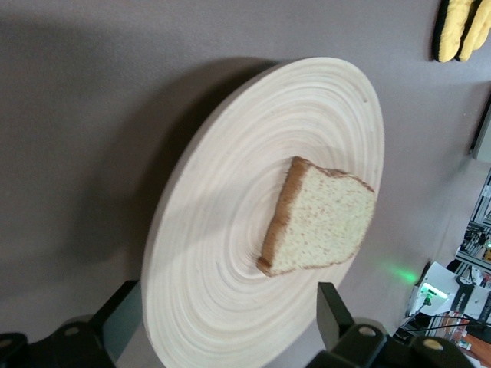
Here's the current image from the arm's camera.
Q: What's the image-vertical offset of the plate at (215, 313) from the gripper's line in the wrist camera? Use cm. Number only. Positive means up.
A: -6.0
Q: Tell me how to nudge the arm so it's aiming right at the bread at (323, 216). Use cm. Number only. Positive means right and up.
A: 8.8, 1.9
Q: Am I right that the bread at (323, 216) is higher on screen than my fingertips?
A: yes
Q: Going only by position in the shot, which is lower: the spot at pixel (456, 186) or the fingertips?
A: the fingertips
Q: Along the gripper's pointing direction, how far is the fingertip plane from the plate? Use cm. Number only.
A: 9.6
